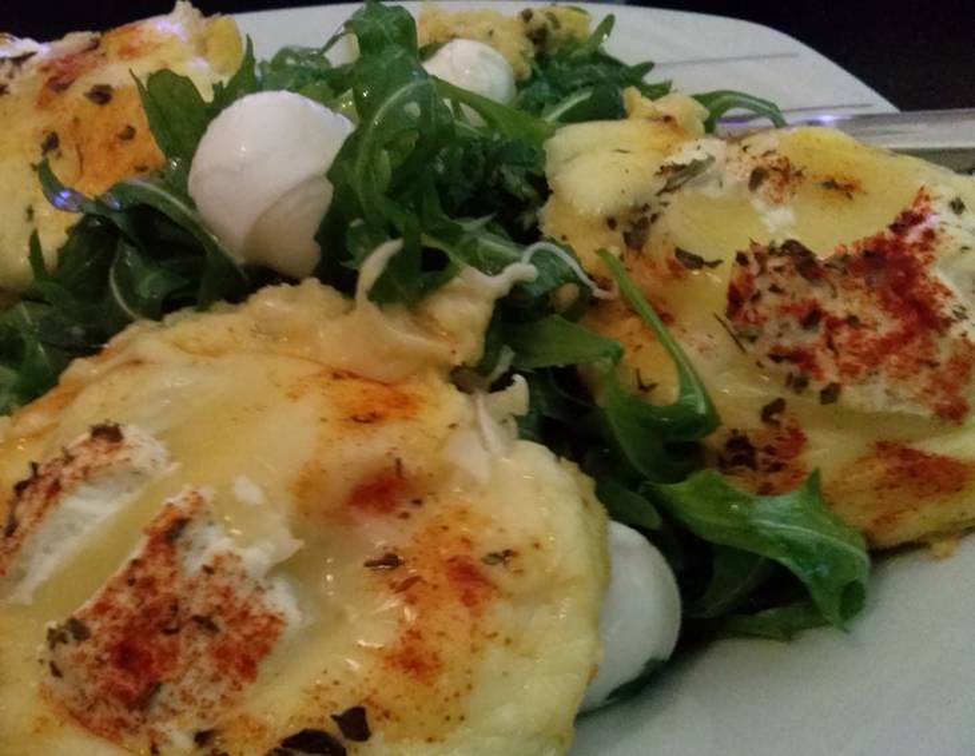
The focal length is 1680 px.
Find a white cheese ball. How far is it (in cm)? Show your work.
Position in the image: (633, 613)
Edges: (604, 704), (647, 540)
Size in the image = √((647 - 604)² + (704 - 540)²) = 170 px
True size ≈ 2.6 cm
Depth = focal length · true size / size in the image = 1680 · 2.6 / 170 = 25.7 cm
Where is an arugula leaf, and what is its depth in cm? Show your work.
Position in the image: (779, 534)
Edges: (653, 486), (864, 580)
Size in the image = √((864 - 653)² + (580 - 486)²) = 231 px
True size ≈ 3.6 cm
Depth = focal length · true size / size in the image = 1680 · 3.6 / 231 = 26.2 cm
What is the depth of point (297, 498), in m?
0.238
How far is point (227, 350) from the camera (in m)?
0.258
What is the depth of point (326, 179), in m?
0.269
